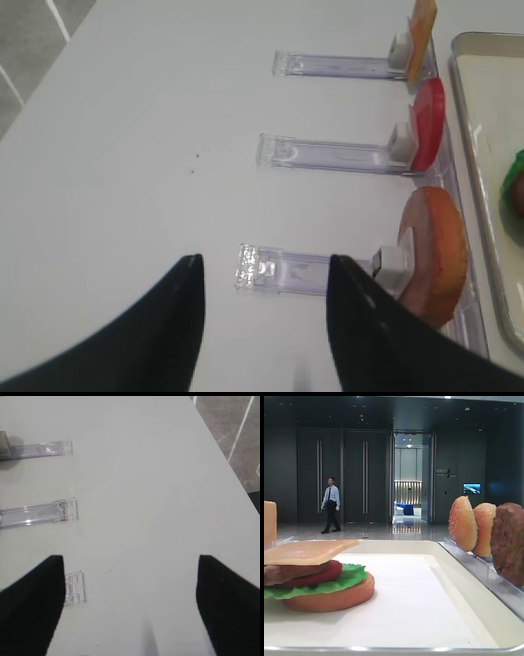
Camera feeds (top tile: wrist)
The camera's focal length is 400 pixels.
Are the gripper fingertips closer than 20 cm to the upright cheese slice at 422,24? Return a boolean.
False
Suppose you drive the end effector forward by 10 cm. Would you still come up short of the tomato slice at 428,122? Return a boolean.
True
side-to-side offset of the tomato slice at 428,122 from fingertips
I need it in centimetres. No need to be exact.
right by 14
